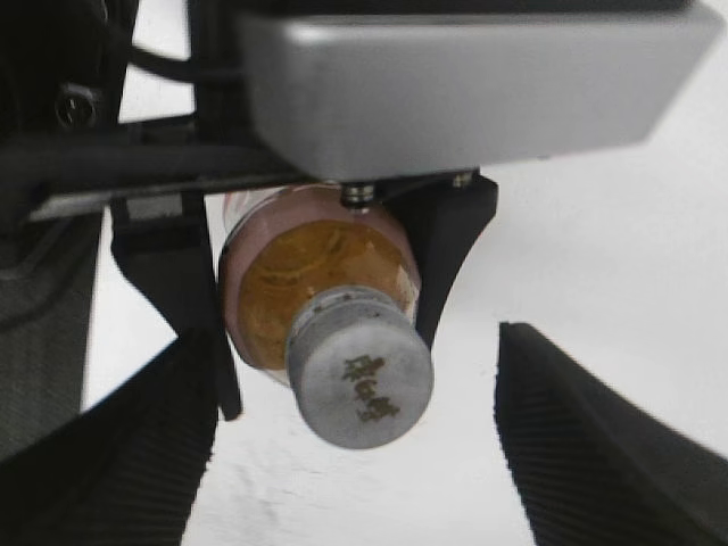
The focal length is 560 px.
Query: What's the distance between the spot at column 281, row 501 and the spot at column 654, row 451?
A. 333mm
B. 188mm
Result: A.
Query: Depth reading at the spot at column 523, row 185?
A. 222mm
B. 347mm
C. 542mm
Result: B.
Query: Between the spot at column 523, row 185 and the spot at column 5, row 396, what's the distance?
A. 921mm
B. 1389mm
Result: A.
